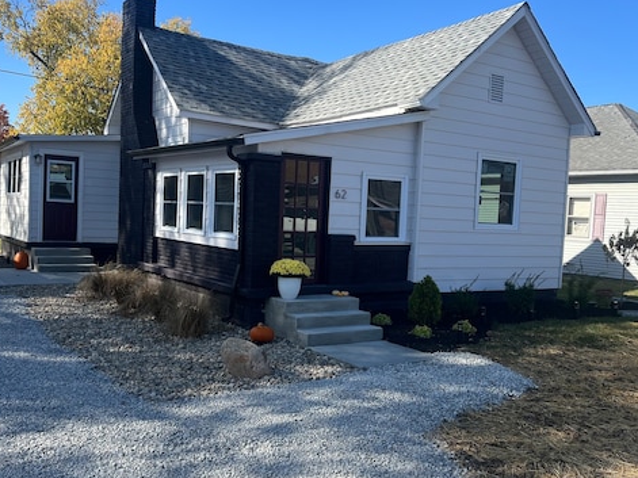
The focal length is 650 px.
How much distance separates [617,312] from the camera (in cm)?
1219

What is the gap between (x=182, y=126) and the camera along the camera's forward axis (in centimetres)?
1221

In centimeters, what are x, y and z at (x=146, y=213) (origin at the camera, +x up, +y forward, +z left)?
(50, 1286, 336)

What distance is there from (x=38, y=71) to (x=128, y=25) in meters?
24.2

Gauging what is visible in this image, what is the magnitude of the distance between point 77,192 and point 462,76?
1017 cm

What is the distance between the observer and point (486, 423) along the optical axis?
5.65m

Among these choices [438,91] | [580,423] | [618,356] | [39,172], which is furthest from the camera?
[39,172]

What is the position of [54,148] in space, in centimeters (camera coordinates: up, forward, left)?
(222, 1621, 648)

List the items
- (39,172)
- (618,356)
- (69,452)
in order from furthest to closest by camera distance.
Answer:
(39,172), (618,356), (69,452)

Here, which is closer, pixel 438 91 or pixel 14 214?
pixel 438 91

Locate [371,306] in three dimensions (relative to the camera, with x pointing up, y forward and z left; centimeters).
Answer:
(-107, 1029, -83)

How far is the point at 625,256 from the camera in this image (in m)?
16.0

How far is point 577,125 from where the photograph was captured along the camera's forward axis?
12.4 m

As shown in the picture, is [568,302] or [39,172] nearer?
[568,302]

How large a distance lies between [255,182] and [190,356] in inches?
104

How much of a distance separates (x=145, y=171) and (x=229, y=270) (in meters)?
4.11

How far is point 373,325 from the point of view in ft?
30.8

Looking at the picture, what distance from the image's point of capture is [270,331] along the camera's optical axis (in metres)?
8.41

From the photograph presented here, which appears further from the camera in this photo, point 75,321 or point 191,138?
point 191,138

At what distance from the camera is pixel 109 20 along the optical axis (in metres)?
31.4

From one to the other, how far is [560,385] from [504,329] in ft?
10.5

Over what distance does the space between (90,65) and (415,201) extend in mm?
24123

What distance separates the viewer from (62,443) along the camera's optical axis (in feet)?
15.4
